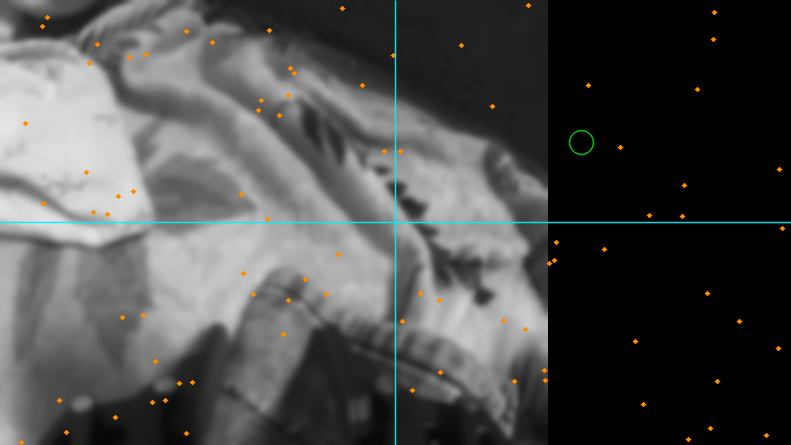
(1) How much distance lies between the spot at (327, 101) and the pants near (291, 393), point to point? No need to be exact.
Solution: 18 cm
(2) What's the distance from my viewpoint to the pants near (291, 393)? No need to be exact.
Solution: 10 cm
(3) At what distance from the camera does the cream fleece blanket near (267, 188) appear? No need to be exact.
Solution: 17 cm
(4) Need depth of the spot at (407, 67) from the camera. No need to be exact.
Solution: 29 cm
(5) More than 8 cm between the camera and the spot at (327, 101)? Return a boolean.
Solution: true
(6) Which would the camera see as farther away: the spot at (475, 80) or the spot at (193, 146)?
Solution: the spot at (475, 80)
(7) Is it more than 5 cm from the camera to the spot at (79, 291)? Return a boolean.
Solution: true
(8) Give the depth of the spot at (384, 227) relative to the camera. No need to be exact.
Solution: 15 cm
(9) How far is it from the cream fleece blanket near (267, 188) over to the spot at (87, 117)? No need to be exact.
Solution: 13 cm
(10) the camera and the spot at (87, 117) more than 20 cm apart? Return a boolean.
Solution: false
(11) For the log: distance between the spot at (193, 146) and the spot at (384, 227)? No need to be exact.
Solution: 13 cm
